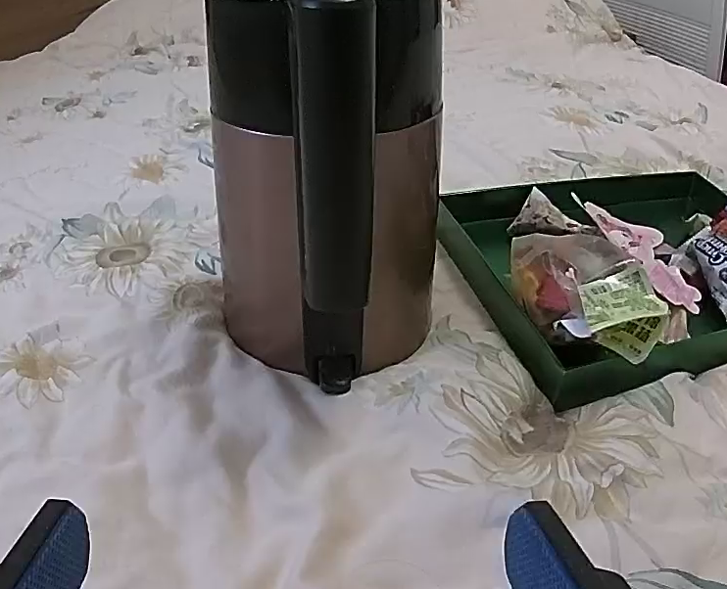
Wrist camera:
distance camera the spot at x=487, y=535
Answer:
about 261mm
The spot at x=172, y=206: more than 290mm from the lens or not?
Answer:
yes
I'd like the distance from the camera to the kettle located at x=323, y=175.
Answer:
about 240mm
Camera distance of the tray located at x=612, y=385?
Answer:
about 337mm
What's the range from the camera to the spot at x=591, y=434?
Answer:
about 311mm
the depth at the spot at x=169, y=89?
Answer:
about 935mm
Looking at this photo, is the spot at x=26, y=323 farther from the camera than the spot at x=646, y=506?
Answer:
yes
